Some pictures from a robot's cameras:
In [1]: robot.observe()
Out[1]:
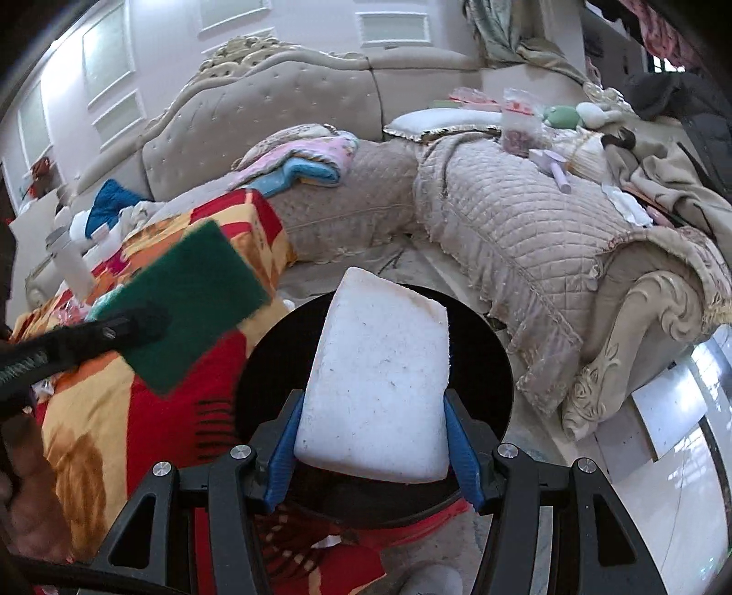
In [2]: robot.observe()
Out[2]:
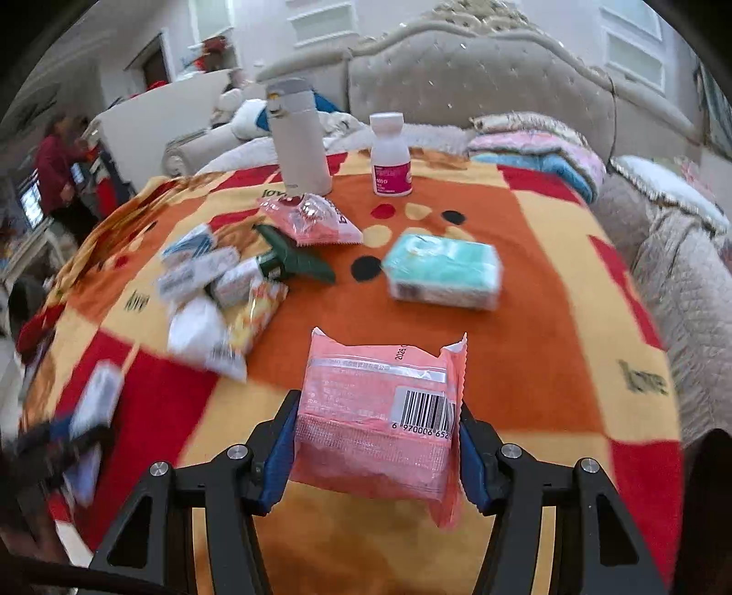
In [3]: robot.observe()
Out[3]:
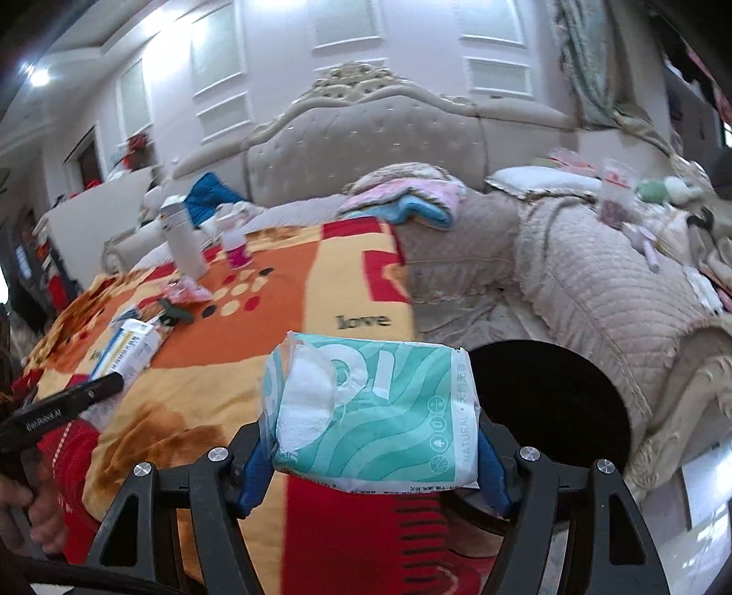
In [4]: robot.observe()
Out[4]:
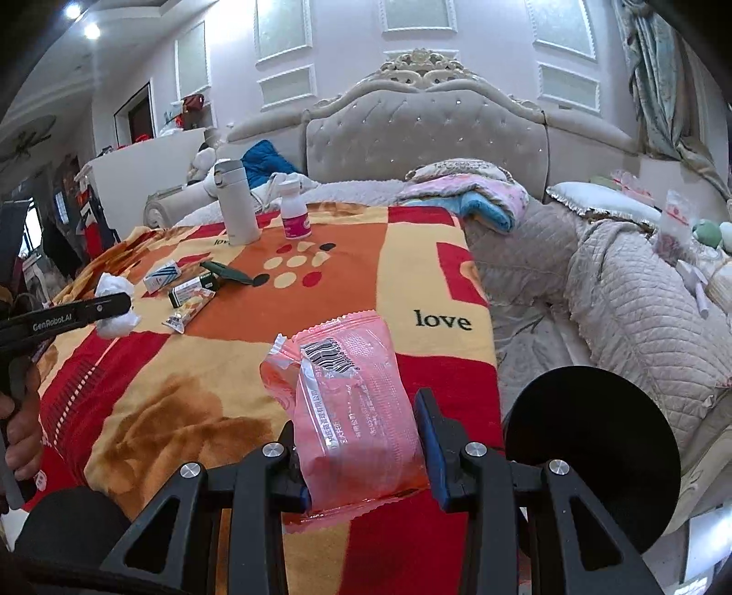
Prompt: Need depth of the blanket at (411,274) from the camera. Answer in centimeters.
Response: 33.6 centimeters

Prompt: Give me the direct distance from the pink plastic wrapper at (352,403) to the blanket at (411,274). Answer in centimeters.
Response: 26.6 centimeters

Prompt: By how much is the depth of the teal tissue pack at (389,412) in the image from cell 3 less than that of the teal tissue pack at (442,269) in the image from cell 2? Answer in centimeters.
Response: 9.7 centimeters

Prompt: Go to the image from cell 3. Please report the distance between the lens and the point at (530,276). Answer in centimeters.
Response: 96.3 centimeters

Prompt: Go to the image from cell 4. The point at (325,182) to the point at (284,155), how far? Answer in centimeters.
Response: 40.4 centimeters

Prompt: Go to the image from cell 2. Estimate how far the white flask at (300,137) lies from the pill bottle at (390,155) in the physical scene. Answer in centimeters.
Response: 11.5 centimeters

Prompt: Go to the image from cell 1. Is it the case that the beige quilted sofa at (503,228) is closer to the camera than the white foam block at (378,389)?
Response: no

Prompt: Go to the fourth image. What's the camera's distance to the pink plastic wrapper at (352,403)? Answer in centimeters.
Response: 9.1 centimeters

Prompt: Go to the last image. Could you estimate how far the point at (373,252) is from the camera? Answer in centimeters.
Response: 39.4 centimeters

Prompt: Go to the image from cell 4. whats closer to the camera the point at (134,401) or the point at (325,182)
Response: the point at (134,401)

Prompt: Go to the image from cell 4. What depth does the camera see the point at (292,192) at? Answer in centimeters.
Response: 44.1 centimeters

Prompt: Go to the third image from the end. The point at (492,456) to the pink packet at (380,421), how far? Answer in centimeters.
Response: 3.7 centimeters

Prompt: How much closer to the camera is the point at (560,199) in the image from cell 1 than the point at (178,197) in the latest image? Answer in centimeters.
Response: 96.4 centimeters

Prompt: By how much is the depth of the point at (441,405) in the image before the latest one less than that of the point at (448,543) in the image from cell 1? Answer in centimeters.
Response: 34.2 centimeters

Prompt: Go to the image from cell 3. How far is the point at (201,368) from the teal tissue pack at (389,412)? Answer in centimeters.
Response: 27.1 centimeters

